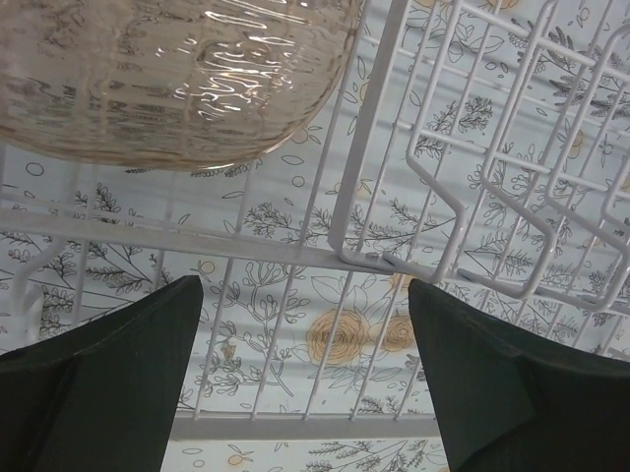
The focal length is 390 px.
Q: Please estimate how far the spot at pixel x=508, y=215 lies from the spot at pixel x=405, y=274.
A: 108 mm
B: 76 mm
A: B
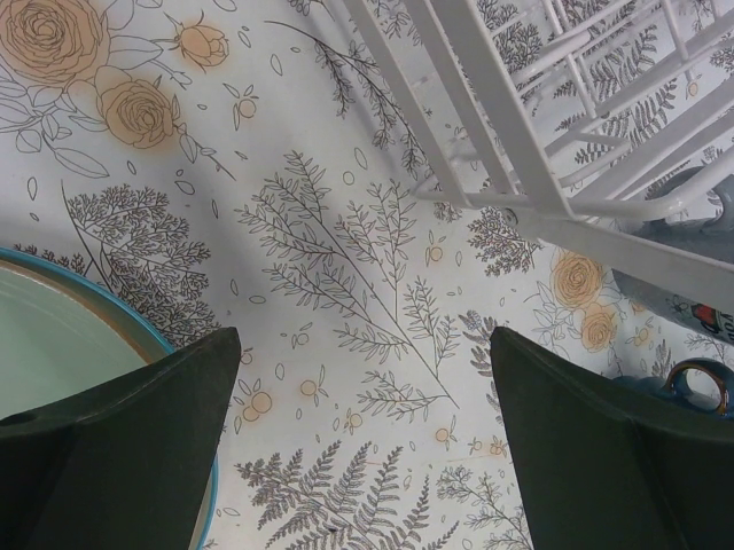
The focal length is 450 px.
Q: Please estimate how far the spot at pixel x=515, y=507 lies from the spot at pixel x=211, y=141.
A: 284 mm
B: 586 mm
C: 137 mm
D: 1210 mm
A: A
